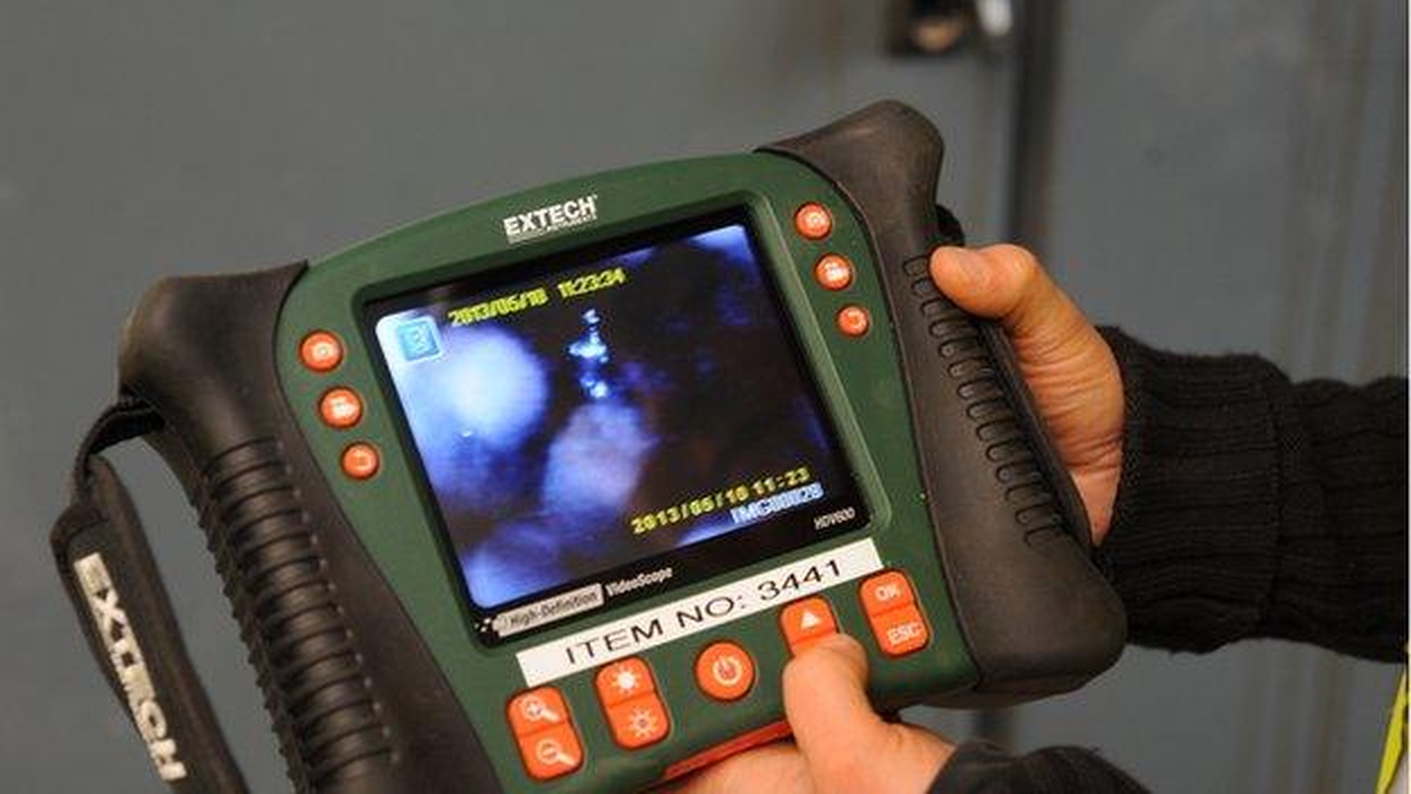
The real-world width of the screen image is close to 12 cm.
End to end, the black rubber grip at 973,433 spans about 18 cm.
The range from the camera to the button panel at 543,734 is 79 cm.
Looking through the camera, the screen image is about 82 cm away.
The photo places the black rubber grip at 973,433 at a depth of 84 cm.
